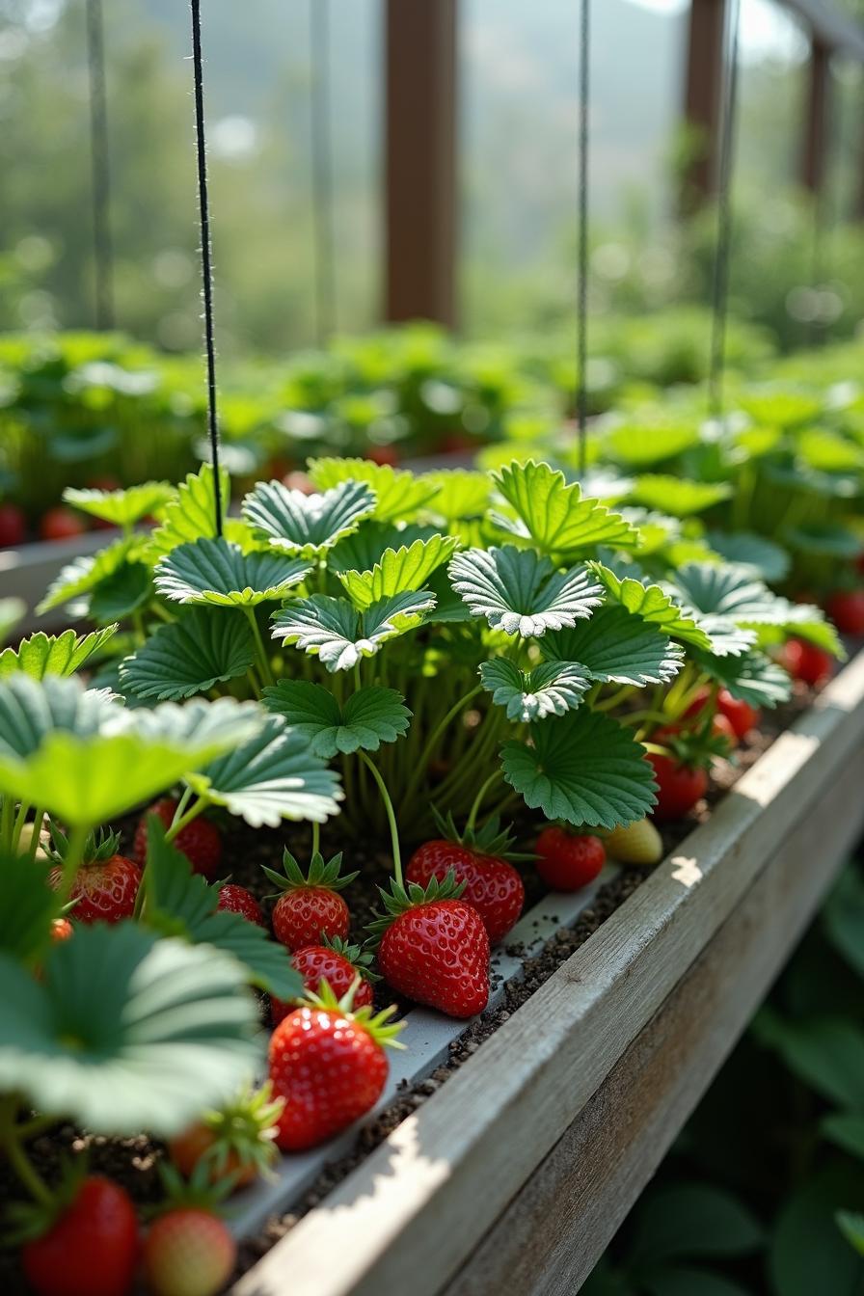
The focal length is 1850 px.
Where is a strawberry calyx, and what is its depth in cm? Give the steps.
Pixel: (358, 1015)
Opposite edges: (308, 990), (404, 1046)
Span in pixels = sqrt((404 - 308)**2 + (1046 - 990)**2) = 111 px
Physical span ~ 2.8 cm
Depth = focal length * physical span / span in pixels = 1850 * 2.8 / 111 = 46.7 cm
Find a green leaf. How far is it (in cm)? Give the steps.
Pixel: (207, 922)
Opposite edges: (147, 861), (295, 995)
Span in pixels = sqrt((295 - 147)**2 + (995 - 861)**2) = 200 px
Physical span ~ 4.9 cm
Depth = focal length * physical span / span in pixels = 1850 * 4.9 / 200 = 45.3 cm
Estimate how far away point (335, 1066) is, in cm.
45.3
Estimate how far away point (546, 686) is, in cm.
53.2
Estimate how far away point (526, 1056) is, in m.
0.475
